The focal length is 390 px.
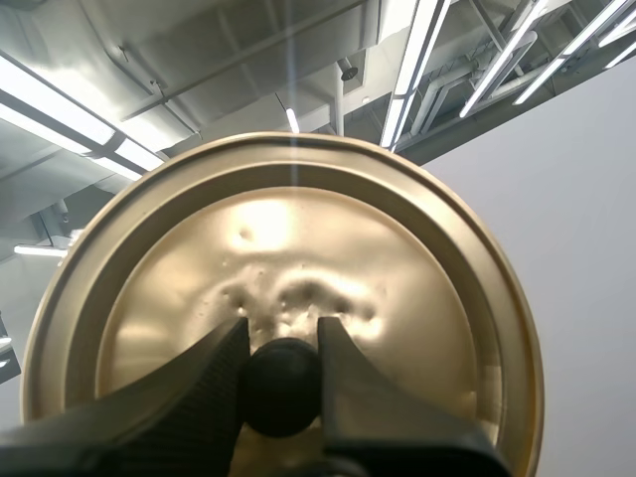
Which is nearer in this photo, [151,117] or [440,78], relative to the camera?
[151,117]

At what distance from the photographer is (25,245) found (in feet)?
10.492

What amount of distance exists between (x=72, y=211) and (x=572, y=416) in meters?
3.854

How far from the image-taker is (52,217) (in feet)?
10.786

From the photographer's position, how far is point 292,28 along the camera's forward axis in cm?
208.9

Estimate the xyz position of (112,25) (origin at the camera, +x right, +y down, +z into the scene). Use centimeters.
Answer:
(-99.6, -99.7, 179.4)

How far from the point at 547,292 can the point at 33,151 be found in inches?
109.49

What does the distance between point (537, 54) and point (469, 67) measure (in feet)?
2.845

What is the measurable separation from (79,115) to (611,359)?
127.4 cm

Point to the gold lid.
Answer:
(298, 239)

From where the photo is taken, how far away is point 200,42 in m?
2.003

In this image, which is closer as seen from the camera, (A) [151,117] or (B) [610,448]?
(B) [610,448]

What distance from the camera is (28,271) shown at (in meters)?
3.247

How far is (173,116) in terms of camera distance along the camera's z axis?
244.7cm

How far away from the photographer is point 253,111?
2954 millimetres

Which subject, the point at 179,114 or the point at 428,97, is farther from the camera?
the point at 428,97

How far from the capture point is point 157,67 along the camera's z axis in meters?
2.069

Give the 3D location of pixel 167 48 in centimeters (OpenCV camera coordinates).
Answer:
(-81.5, -98.0, 198.0)
